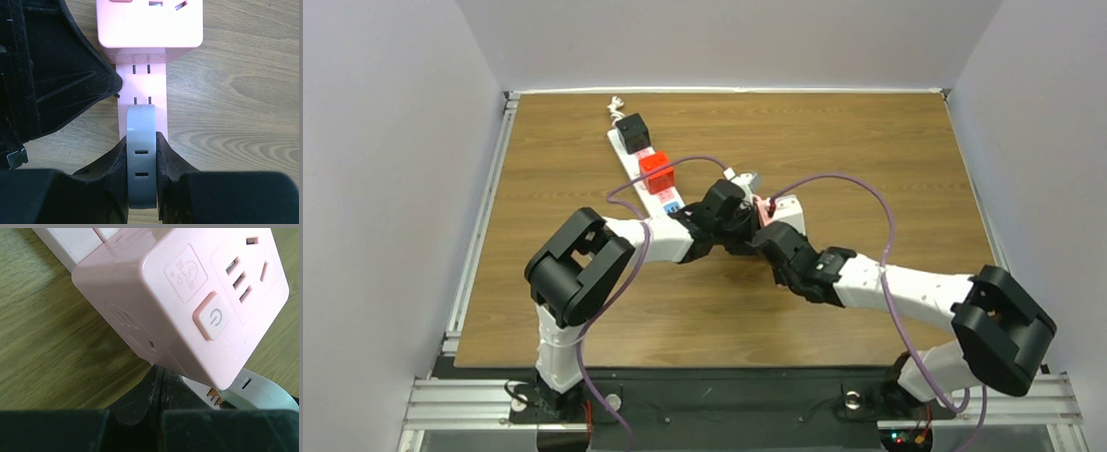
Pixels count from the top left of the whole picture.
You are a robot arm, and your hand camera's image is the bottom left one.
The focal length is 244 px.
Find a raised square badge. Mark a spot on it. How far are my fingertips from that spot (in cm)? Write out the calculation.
Where the fingertips would meet: pixel (164, 365), depth ~ 14.9 cm
Raised square badge: pixel (185, 273), depth ~ 7.8 cm
Forward = object depth - fingertip depth = 7.8 - 14.9 = -7.1 cm
Right of the fingertips ~ 0.9 cm
Down from the fingertips ~ -3.7 cm
Distance = sqrt(forward**2 + right**2 + down**2) = sqrt((-7.1)**2 + 0.9**2 + (-3.7)**2) = 8.1 cm
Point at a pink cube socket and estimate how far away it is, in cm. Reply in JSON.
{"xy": [130, 305], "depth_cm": 9.0}
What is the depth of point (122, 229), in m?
0.115
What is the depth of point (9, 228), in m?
0.114
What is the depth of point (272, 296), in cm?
10.7
